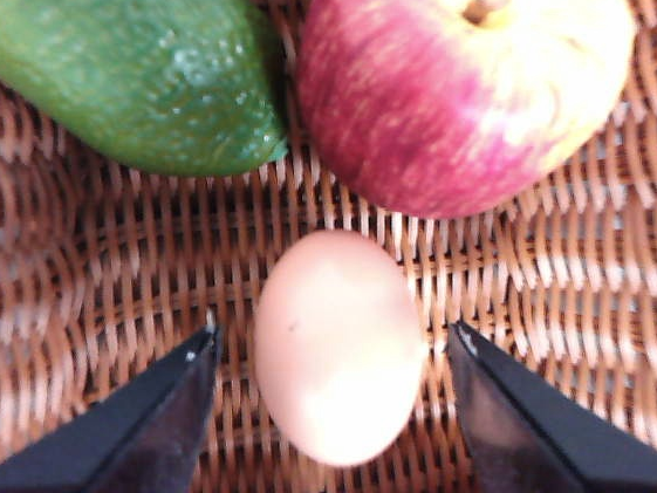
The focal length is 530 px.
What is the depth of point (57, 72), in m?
0.10
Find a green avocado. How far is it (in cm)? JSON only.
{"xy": [115, 29], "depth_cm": 10.2}
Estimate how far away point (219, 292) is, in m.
0.16
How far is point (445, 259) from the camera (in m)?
0.17
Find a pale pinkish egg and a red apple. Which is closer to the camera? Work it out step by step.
Pale pinkish egg: at (339, 337), depth ≈ 12.4 cm
Red apple: at (463, 62), depth ≈ 9.4 cm
Compare the depths: 9.4 < 12.4
Answer: red apple
